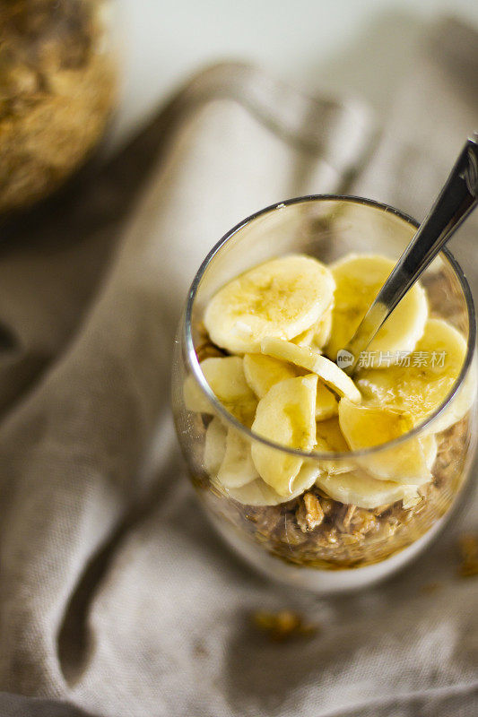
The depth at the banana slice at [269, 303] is 294 mm.
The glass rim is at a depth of 257 mm.
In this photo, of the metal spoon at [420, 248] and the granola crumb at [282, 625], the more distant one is the granola crumb.
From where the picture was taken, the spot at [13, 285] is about 392 mm away.
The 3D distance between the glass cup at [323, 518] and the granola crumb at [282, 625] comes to 77 mm.
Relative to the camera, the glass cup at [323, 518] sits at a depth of 276 mm.
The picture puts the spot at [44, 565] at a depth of 322 mm.
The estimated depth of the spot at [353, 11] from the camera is 436 mm.
